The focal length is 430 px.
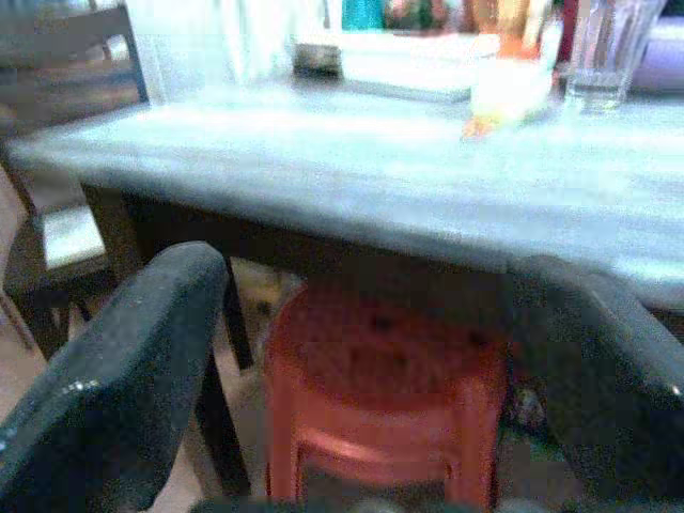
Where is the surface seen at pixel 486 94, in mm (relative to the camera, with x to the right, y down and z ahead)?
(130, -142, 392)

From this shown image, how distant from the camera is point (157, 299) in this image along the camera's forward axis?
0.069 metres

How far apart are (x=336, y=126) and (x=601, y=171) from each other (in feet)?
0.746

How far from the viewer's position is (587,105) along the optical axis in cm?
43.0

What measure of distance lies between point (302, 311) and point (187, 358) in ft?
1.632

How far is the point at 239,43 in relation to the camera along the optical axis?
3.080 feet

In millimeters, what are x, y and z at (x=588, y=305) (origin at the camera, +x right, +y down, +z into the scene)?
(42, 9, 74)

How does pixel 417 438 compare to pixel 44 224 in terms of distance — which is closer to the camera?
pixel 417 438

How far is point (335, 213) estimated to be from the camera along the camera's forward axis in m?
0.260

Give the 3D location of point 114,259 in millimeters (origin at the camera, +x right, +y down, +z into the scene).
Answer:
(-253, 8, 480)

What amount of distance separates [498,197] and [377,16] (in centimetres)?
55.7

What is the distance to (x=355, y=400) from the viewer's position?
0.456 m

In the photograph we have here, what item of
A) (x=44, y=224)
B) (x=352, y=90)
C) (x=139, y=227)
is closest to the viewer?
(x=139, y=227)

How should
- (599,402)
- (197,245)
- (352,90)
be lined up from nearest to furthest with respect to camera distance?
(599,402), (197,245), (352,90)

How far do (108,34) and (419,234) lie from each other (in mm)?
1038

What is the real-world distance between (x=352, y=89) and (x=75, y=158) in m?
0.326

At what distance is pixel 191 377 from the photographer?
0.078 metres

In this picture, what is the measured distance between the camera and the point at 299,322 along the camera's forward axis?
554 millimetres

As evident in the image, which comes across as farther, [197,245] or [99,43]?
[99,43]

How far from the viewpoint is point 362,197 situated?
0.885 feet

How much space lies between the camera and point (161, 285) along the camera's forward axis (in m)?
0.073

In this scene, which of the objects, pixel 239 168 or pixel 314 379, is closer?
pixel 239 168

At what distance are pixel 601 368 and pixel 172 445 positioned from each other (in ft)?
0.232
